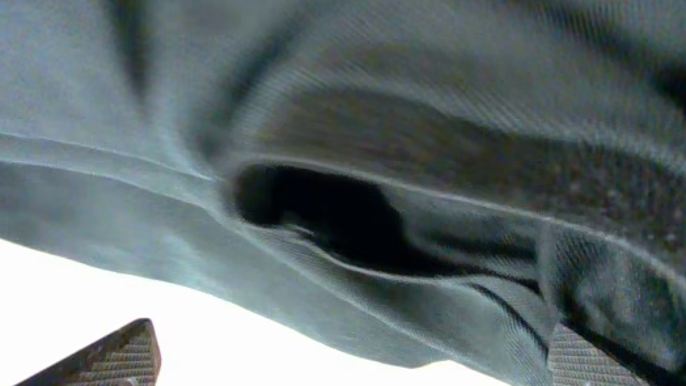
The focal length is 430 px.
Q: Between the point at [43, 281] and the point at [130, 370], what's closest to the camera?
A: The point at [130, 370]
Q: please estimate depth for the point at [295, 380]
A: Around 211 millimetres
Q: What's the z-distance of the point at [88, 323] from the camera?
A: Around 259 millimetres
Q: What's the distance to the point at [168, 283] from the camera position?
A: Around 205 millimetres
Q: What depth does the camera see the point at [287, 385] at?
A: Around 216 millimetres
